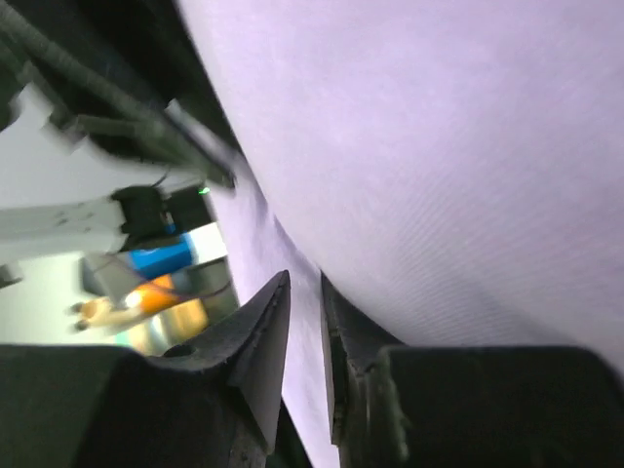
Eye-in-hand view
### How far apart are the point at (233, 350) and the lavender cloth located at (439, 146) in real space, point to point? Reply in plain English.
The vector from the point at (233, 350) to the lavender cloth located at (439, 146) has a length of 56 millimetres.

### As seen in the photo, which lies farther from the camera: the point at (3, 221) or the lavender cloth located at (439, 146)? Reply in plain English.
As for the point at (3, 221) and the lavender cloth located at (439, 146), the farther away is the point at (3, 221).

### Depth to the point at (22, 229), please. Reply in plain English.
The range from the camera to the point at (22, 229) is 430 millimetres.

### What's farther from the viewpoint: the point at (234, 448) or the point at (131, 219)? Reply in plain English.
Of the pair the point at (234, 448) and the point at (131, 219), the one farther out is the point at (131, 219).

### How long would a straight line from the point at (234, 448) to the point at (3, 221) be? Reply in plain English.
Measured point to point, the point at (234, 448) and the point at (3, 221) are 489 millimetres apart.

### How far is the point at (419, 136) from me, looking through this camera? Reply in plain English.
Measured from the camera, the point at (419, 136) is 77 millimetres away.

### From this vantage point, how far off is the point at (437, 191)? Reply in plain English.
From where the picture was taken, the point at (437, 191) is about 78 millimetres away.

